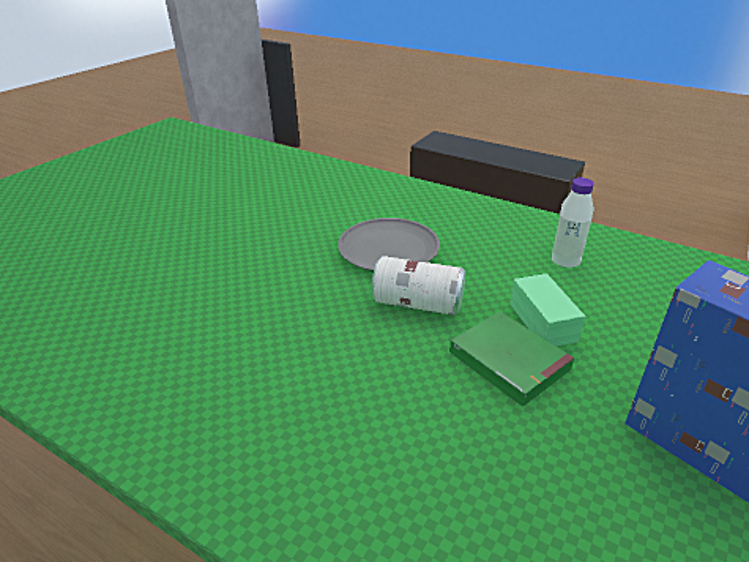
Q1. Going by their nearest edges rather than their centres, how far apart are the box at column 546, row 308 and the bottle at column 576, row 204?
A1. 99 mm

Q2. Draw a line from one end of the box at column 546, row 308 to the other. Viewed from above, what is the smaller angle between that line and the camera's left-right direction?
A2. 76 deg

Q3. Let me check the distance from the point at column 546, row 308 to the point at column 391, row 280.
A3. 206 mm

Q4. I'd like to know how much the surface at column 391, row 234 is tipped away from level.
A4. 2 deg

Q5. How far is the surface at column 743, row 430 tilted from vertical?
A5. 0 deg

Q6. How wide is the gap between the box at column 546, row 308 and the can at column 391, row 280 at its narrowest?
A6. 67 mm

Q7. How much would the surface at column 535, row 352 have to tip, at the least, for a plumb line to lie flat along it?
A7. 90 deg

